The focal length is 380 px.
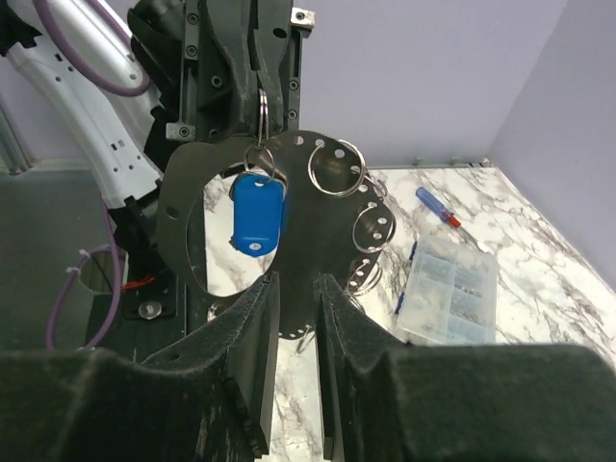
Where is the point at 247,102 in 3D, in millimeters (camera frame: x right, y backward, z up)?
(-25, -149, 52)

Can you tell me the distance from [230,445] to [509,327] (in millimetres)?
622

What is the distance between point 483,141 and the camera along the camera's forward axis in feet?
3.090

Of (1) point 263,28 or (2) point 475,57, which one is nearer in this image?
(1) point 263,28

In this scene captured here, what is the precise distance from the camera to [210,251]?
624 mm

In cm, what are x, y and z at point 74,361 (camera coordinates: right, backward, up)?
(-2.2, -3.4, -1.2)

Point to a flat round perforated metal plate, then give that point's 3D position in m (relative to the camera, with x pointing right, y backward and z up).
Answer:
[322,242], at (0.005, -0.162, -0.004)

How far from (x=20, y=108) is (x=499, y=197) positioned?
0.954 meters

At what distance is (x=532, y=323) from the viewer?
0.605 m

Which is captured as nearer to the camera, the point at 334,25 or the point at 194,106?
the point at 194,106

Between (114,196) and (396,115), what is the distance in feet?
2.002

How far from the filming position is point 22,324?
489mm

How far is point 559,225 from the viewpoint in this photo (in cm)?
78.9

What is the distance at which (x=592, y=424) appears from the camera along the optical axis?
29mm

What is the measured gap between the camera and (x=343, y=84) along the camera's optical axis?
75.3 cm

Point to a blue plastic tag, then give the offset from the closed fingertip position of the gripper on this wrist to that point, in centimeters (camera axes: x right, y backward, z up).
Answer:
[258,215], offset (-1.6, -0.9, 2.7)

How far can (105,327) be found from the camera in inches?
16.65

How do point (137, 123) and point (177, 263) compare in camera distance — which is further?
point (137, 123)

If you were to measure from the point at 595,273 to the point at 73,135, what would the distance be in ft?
2.889
